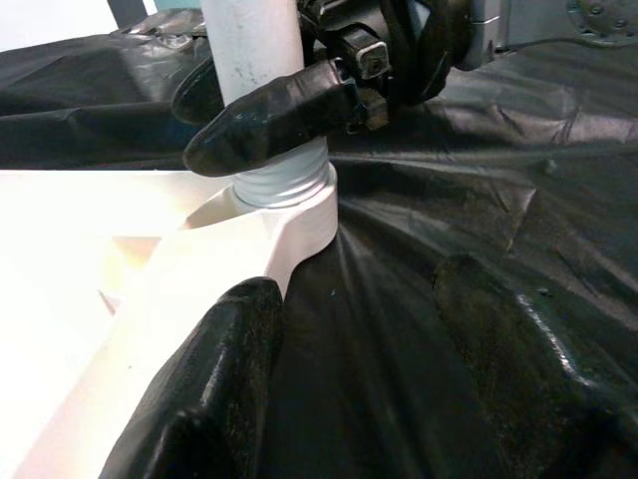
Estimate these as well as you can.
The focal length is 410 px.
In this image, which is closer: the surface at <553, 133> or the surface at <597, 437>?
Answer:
surface at <597, 437>
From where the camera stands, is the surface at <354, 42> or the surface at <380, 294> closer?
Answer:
surface at <354, 42>
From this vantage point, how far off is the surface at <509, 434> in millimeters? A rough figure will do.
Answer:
72
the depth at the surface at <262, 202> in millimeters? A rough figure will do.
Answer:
185
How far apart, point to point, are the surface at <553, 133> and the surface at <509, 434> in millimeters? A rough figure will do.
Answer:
241
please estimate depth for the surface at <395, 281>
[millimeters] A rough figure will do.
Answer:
197
